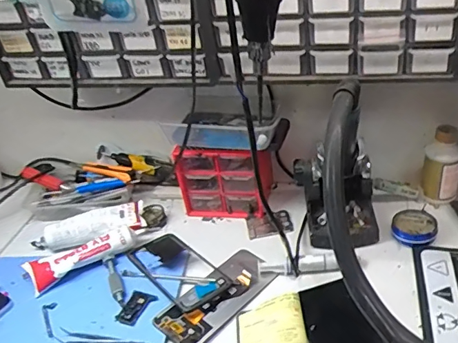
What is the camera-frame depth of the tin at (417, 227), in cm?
65.7
